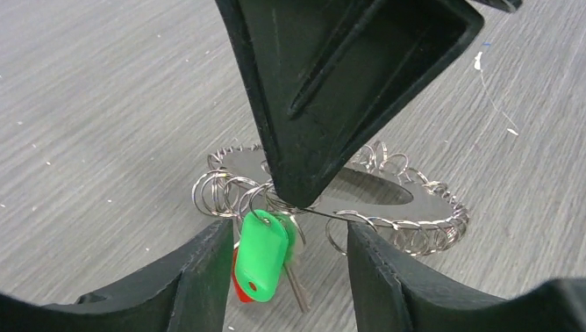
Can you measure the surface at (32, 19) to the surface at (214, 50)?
0.227 m.
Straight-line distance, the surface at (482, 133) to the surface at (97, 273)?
0.292 m.
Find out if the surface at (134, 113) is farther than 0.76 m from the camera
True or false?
False.
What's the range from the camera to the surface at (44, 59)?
0.383 m.
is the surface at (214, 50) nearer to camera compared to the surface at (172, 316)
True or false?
False.
